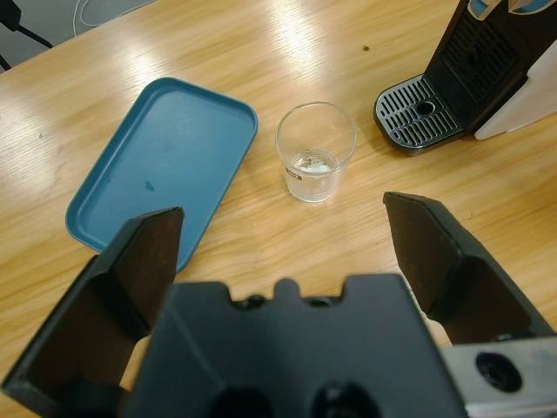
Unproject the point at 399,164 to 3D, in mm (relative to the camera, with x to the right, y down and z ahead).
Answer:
(134, -72, 302)

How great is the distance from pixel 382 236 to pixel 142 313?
254 mm

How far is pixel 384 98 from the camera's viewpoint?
0.969 feet

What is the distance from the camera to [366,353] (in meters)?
0.044

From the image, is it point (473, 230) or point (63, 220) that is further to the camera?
point (63, 220)

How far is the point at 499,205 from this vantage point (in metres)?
0.281

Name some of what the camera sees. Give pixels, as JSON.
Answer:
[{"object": "glass", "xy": [315, 152]}]

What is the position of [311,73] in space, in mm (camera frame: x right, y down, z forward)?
(35, -202, 342)

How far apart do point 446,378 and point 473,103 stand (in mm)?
306

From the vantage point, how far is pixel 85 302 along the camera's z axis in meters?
0.066

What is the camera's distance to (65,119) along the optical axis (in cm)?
35.9

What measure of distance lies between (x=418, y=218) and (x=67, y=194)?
15.99 inches

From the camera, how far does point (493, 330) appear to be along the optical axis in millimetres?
66

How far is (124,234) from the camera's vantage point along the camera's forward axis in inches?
3.28

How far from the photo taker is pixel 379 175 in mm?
301

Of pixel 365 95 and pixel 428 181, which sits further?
pixel 365 95

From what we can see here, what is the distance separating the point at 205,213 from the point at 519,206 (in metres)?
0.351
